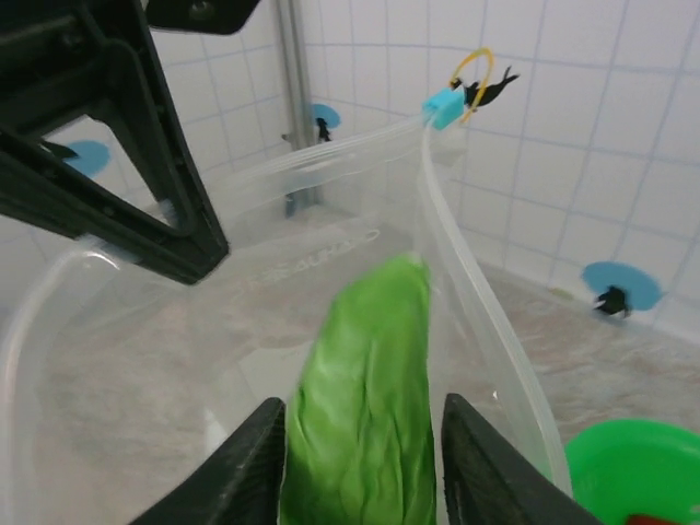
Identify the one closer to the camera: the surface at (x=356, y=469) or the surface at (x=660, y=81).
the surface at (x=356, y=469)
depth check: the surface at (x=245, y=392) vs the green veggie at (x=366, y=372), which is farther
the surface at (x=245, y=392)
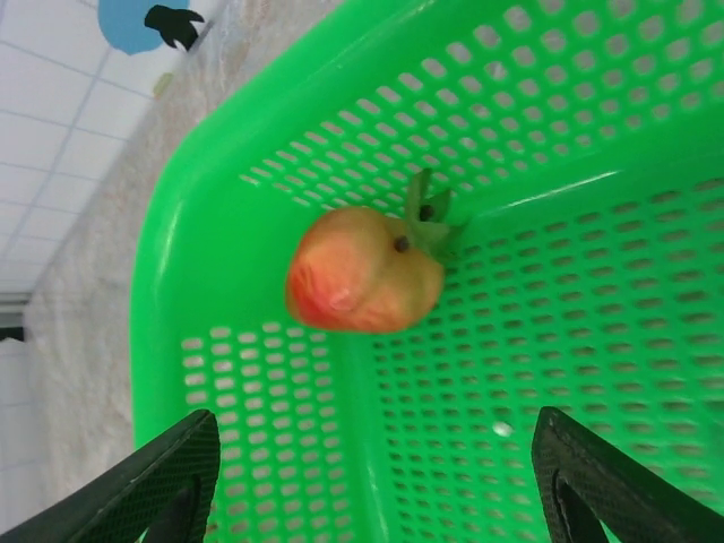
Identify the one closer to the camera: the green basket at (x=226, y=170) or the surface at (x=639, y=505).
the surface at (x=639, y=505)
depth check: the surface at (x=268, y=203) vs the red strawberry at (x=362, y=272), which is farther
the surface at (x=268, y=203)
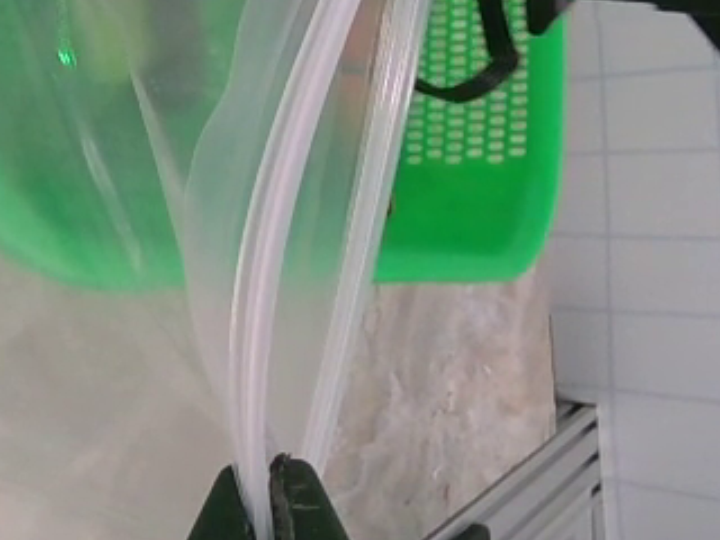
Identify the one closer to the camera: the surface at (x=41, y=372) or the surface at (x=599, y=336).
the surface at (x=41, y=372)
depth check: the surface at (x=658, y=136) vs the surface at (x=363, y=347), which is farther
the surface at (x=658, y=136)
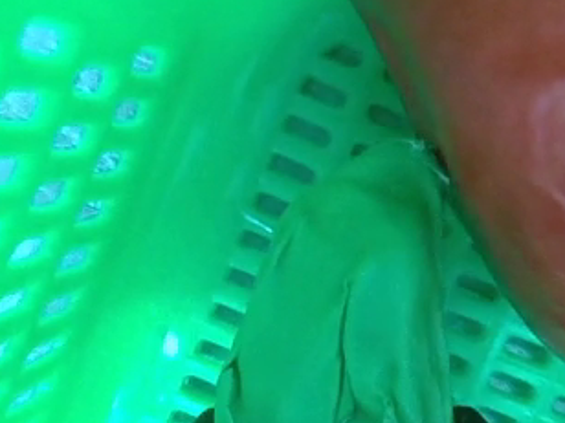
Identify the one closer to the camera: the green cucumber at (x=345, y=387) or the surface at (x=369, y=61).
the green cucumber at (x=345, y=387)
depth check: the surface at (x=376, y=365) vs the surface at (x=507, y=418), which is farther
the surface at (x=507, y=418)
